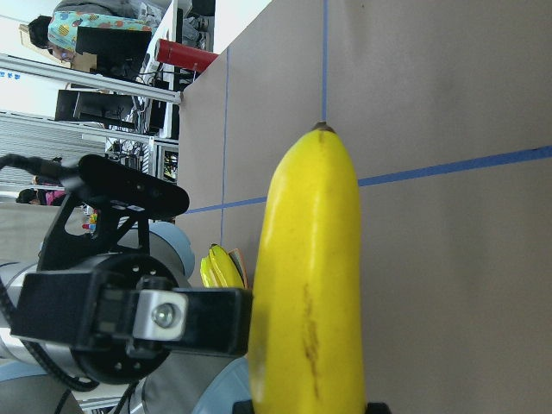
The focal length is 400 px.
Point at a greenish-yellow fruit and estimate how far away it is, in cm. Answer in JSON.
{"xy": [305, 341], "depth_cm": 14.1}
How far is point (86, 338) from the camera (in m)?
0.142
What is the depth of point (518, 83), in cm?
36.2
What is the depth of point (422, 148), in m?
0.454
